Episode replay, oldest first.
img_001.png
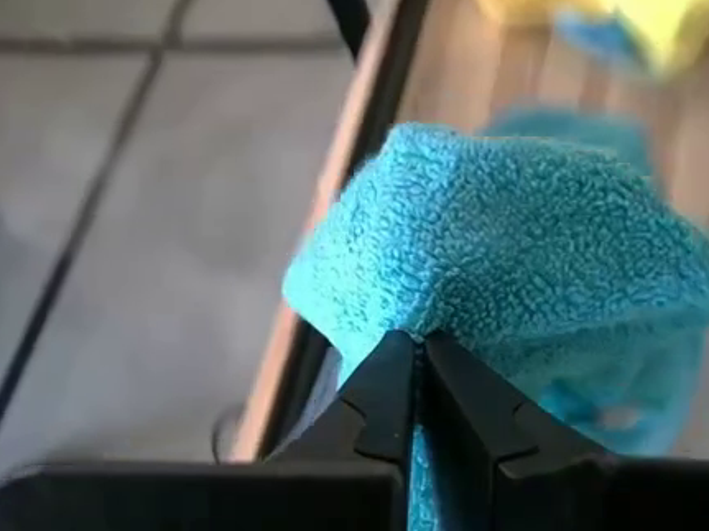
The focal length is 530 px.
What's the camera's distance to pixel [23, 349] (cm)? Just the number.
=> 164.6
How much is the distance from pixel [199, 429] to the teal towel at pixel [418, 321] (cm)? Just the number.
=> 135.1
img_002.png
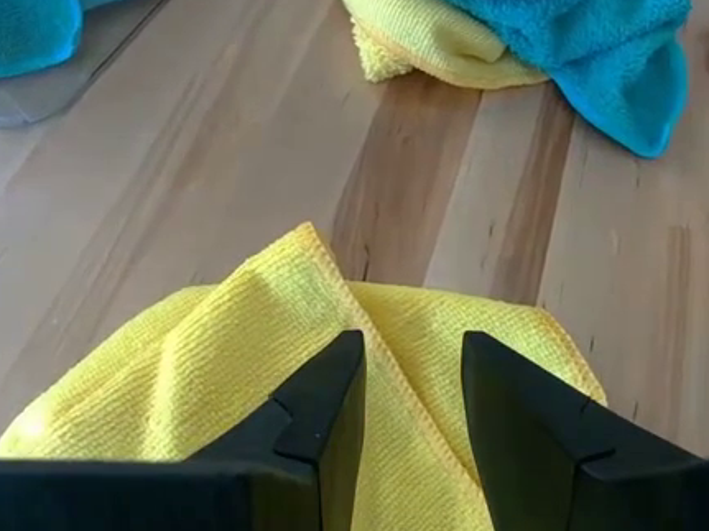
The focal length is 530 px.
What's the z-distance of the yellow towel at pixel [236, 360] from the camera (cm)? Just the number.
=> 15.6
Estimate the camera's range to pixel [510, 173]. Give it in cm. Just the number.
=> 22.9
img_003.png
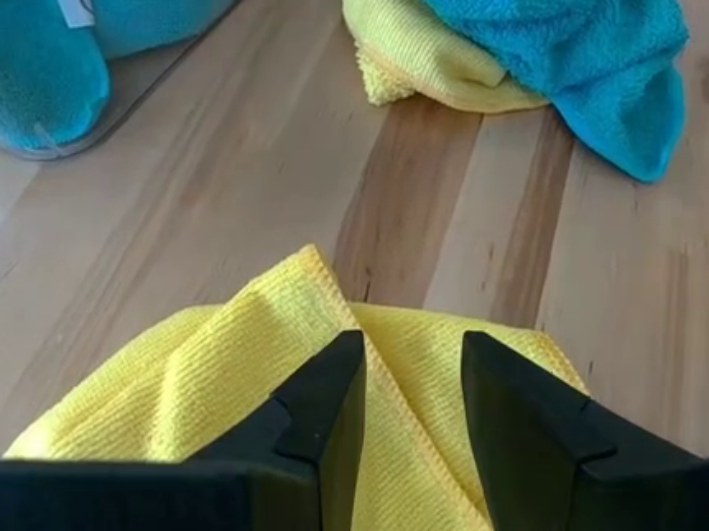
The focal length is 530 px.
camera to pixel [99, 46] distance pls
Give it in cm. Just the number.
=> 23.7
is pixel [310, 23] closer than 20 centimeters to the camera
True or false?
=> False.
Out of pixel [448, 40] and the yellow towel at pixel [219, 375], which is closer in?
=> yellow towel at pixel [219, 375]
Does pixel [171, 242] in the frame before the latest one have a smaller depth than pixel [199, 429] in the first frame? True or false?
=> True.
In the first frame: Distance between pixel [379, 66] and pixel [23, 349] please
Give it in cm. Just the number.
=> 167.6
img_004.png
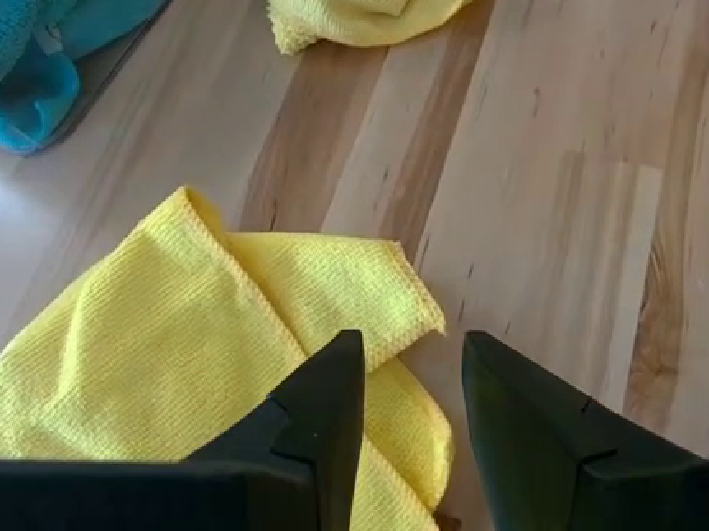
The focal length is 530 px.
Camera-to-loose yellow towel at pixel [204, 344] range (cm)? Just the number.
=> 19.9
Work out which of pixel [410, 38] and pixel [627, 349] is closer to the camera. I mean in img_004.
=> pixel [627, 349]
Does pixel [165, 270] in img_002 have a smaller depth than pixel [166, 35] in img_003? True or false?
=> True.
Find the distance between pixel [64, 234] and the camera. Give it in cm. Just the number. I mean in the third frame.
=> 22.2
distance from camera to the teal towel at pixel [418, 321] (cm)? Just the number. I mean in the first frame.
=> 10.9
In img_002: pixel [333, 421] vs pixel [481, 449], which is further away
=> pixel [481, 449]
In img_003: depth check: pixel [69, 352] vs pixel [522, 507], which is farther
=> pixel [69, 352]
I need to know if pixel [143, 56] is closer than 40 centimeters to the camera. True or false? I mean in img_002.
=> True.
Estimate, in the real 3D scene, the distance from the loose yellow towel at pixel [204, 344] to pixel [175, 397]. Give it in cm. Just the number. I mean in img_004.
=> 2.1
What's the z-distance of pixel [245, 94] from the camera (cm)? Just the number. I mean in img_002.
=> 24.6
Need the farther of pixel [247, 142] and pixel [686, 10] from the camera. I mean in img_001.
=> pixel [247, 142]
